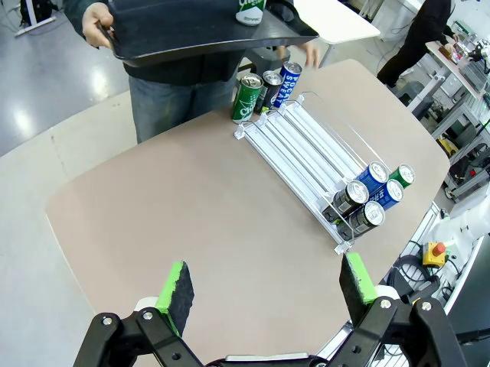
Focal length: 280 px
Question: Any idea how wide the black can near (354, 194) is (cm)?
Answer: Around 4.9 centimeters.

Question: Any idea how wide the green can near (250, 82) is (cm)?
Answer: Around 4.8 centimeters.

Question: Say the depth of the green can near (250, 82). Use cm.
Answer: Around 59.5 centimeters.

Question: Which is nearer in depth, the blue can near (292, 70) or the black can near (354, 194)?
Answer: The black can.

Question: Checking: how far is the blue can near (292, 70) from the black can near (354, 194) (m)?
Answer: Around 0.345 meters.

